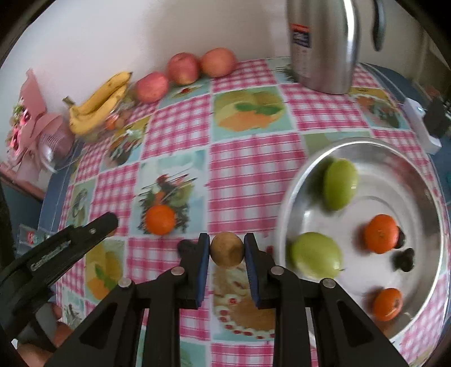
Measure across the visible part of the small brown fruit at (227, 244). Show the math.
Real size ~ 2.4 cm
Edges: (227, 231), (227, 267)
Size in pixels = 267 - 231 = 36 px
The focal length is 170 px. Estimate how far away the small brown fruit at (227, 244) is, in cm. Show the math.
Distance = focal length * real size / size in pixels = 170 * 2.4 / 36 = 11.3 cm
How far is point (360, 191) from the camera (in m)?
0.156
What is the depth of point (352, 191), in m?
0.135
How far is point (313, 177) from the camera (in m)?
0.156
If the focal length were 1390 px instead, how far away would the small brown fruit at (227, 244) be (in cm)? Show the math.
Distance = focal length * real size / size in pixels = 1390 * 2.4 / 36 = 92.7 cm
